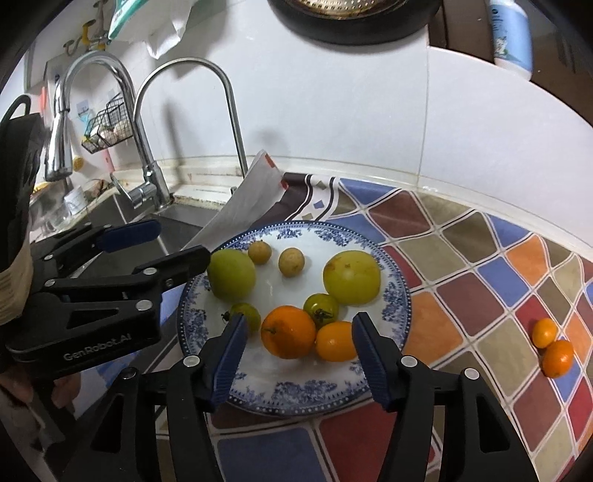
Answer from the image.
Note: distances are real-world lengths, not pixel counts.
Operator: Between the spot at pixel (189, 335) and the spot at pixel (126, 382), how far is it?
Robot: About 12.9 cm apart.
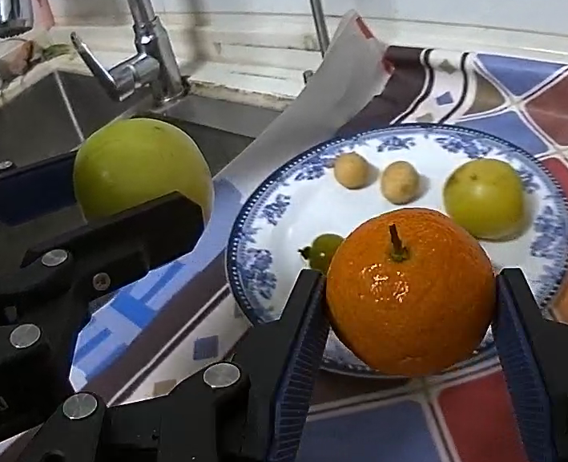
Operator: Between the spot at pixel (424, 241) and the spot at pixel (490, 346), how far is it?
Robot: About 15.7 cm apart.
